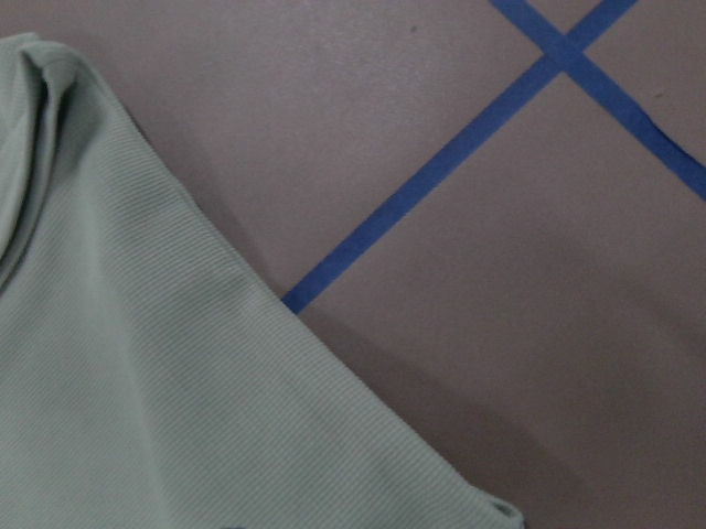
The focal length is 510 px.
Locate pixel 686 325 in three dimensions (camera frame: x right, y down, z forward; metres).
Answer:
(0.123, 0.023, 0.188)

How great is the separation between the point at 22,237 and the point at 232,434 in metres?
0.140

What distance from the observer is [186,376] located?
208 millimetres

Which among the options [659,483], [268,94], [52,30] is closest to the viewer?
[659,483]

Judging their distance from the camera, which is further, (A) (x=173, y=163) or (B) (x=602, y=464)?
(A) (x=173, y=163)

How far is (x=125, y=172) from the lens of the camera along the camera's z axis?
0.750 feet

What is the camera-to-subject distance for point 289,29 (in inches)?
9.09

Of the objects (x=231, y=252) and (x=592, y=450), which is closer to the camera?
(x=592, y=450)

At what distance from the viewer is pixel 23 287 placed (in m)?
0.243

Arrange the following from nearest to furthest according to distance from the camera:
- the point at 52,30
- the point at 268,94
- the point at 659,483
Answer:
the point at 659,483 < the point at 268,94 < the point at 52,30

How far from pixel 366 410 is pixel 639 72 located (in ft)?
0.553

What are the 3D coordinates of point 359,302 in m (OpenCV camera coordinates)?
(0.002, 0.017, 0.214)

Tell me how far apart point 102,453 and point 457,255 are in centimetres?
17.5

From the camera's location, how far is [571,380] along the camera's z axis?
195 mm

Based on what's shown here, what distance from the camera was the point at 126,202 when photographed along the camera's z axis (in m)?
0.226

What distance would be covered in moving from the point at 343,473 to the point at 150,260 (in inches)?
4.69

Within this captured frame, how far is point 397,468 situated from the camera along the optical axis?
189mm

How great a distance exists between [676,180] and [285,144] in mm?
158

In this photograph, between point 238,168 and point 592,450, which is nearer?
point 592,450

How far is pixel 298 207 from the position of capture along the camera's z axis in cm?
22.3

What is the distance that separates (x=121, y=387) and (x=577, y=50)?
23.4 centimetres

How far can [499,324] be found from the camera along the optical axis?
202 millimetres

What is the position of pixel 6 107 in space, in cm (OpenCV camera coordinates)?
(-16.9, -7.6, 24.7)
